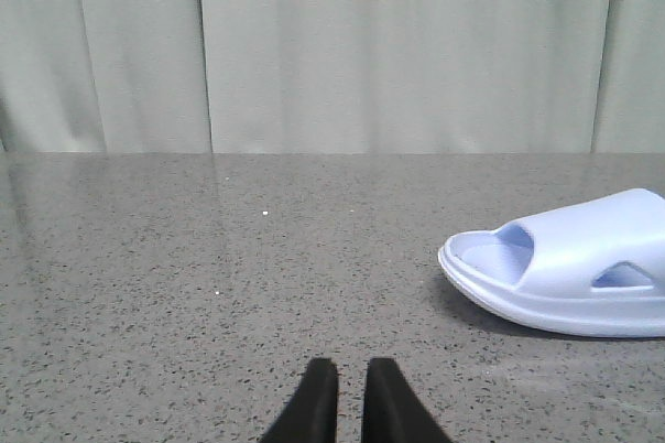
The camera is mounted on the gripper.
The forward distance from the fingertips along the gripper's axis to the slipper near column 610, row 265 is 15 cm.
The horizontal offset in the image from the tool tip to the slipper near column 610, row 265 is 13 cm right.
